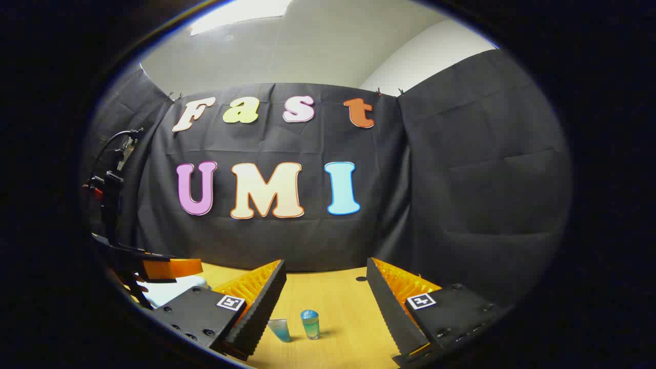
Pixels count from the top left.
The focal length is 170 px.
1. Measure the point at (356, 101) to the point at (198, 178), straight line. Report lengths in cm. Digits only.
123.7
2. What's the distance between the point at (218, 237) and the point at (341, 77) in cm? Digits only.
327.5
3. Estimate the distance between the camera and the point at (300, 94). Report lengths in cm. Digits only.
100.3
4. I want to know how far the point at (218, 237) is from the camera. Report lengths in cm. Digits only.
71.5
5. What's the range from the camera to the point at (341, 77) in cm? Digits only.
239.9
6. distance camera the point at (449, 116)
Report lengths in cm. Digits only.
67.9
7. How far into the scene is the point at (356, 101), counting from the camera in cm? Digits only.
108.1
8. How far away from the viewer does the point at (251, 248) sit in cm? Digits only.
75.2
